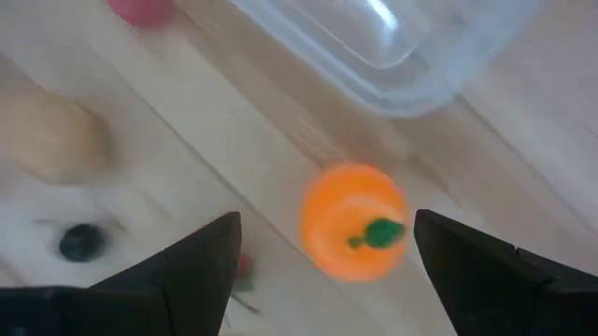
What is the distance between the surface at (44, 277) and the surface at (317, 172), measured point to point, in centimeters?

21.2

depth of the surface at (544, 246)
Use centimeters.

16.3

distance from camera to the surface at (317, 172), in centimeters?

17.4

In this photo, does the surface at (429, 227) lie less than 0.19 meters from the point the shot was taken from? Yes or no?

yes

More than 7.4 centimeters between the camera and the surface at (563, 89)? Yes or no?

yes

